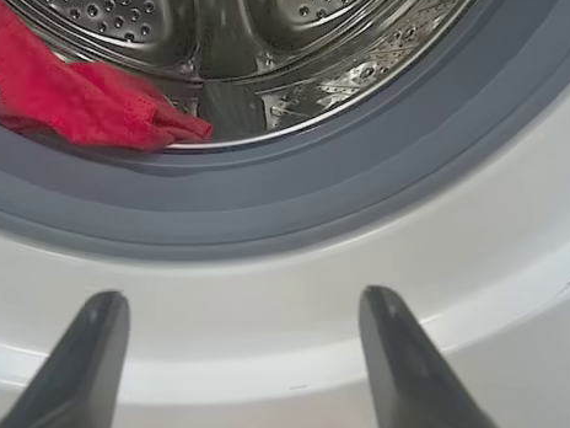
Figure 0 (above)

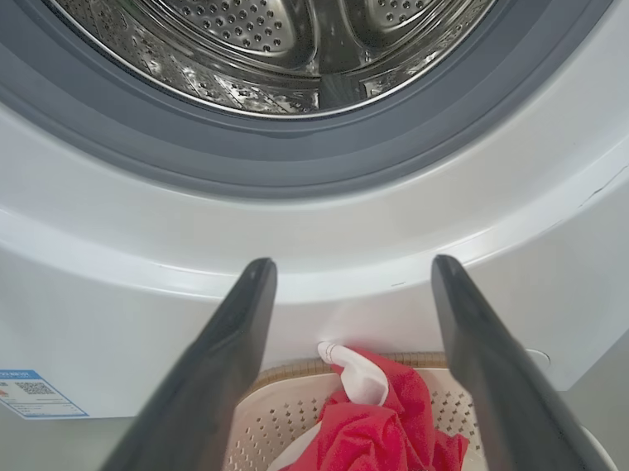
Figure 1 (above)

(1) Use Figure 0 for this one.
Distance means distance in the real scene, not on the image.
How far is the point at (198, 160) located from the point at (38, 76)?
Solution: 80 millimeters
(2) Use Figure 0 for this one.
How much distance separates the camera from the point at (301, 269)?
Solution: 279 millimeters
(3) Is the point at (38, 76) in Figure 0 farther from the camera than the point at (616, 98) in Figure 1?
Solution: yep
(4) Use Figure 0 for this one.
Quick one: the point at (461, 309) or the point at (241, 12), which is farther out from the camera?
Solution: the point at (241, 12)
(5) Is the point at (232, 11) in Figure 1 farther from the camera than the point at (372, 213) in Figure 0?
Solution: yep
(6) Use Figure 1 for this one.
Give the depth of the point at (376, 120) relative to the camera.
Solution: 234 millimeters
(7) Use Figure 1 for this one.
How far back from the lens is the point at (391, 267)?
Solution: 282 millimeters
